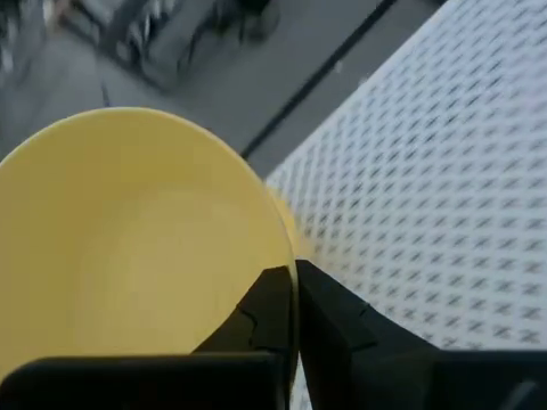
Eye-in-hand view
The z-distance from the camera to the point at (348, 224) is 26 centimetres.
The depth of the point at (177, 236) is 14 centimetres.
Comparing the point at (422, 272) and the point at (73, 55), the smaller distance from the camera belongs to the point at (422, 272).
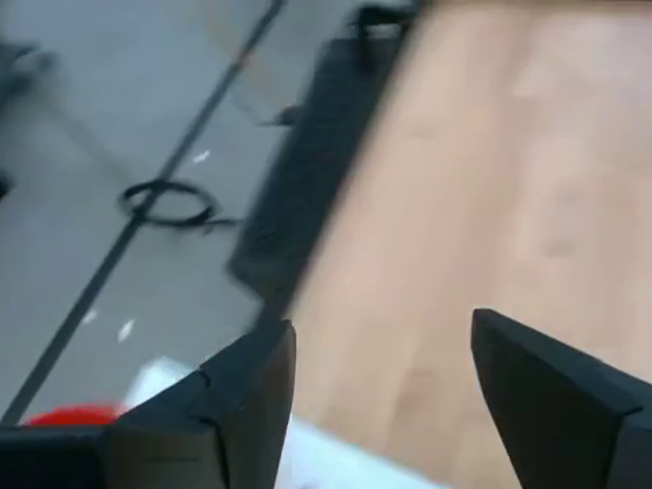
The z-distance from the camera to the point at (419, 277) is 37 centimetres.
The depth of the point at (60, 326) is 158 centimetres.
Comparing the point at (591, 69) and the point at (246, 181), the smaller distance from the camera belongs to the point at (591, 69).
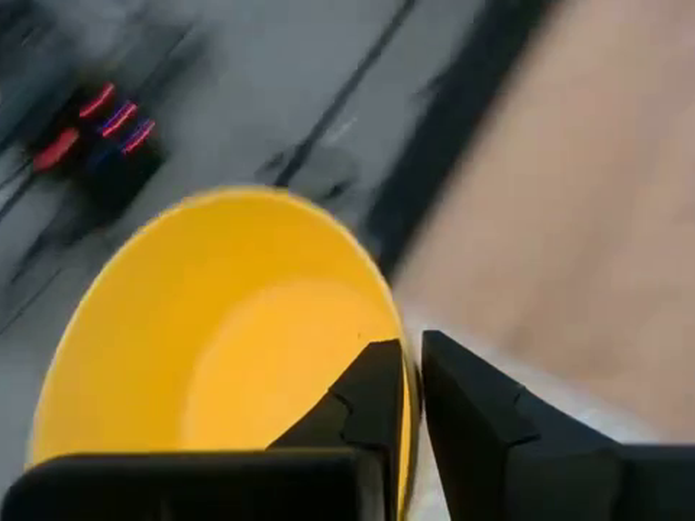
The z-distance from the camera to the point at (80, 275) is 223 centimetres.
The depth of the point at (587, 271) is 36 centimetres.
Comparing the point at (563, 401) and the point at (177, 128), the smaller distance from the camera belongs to the point at (563, 401).
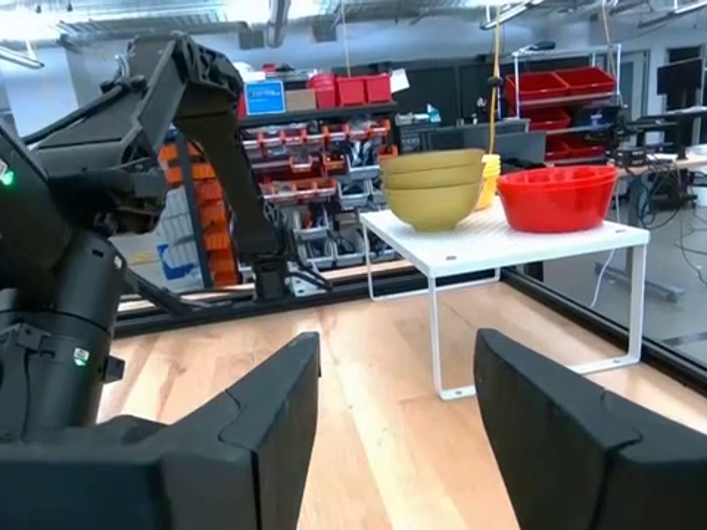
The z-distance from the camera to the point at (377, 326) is 66 centimetres.
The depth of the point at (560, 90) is 466 centimetres.
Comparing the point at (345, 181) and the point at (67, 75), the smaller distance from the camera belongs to the point at (345, 181).
